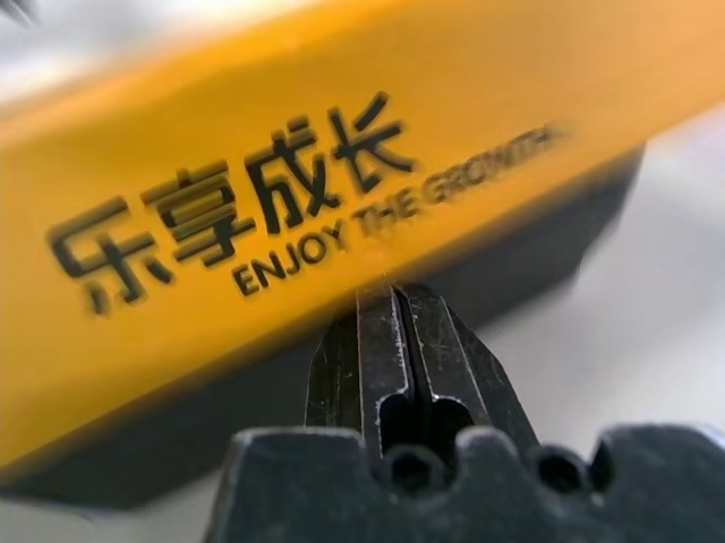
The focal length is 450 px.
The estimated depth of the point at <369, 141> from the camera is seven centimetres.
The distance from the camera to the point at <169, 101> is seven centimetres.
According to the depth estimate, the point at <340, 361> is seven centimetres from the camera.
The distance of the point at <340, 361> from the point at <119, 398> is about four centimetres.
